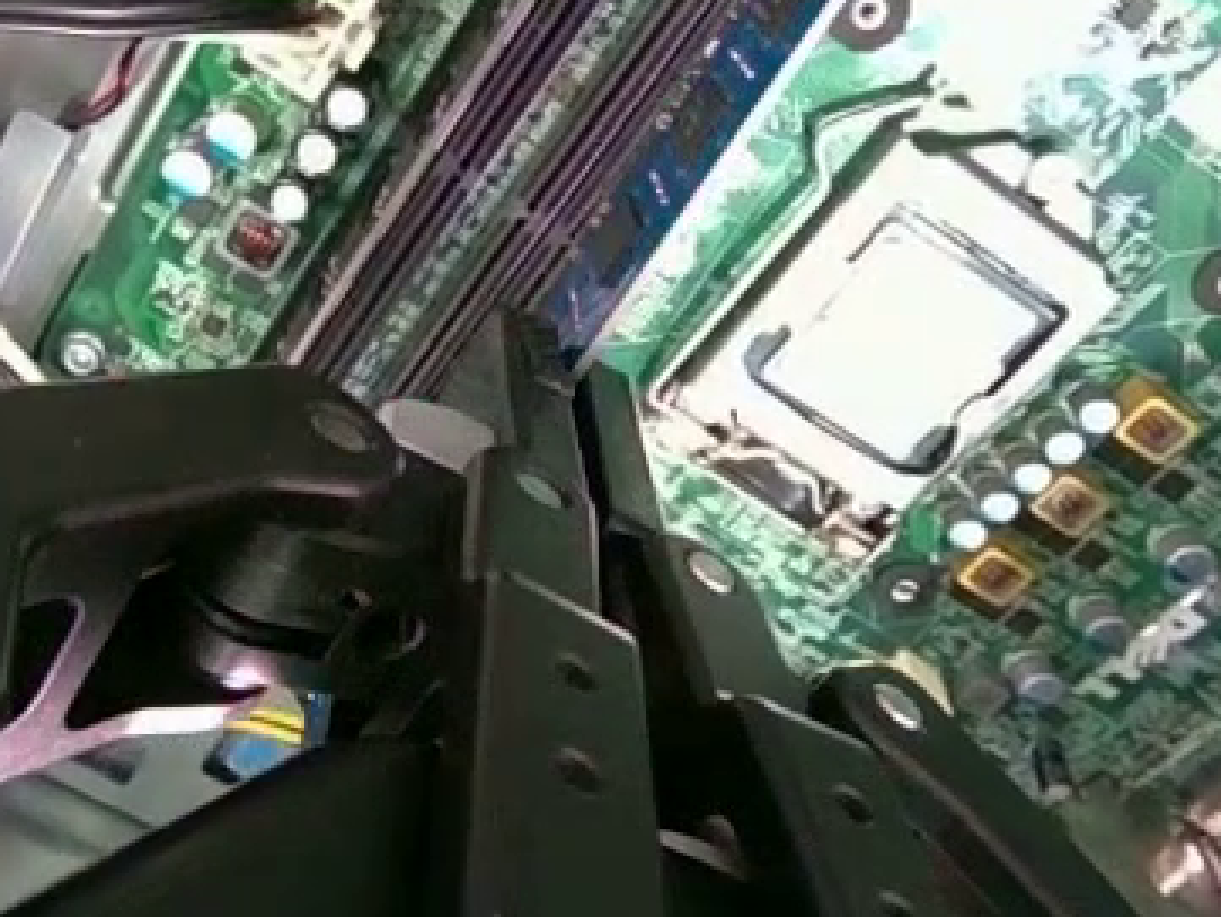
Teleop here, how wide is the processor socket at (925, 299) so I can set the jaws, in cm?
Approximately 5.6 cm.
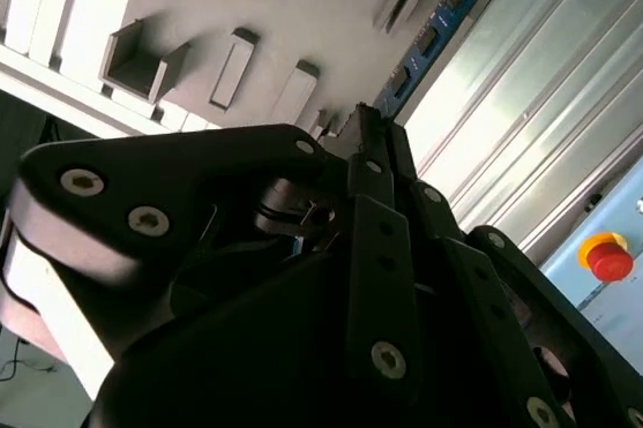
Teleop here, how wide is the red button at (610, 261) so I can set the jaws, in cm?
Approximately 3.0 cm.
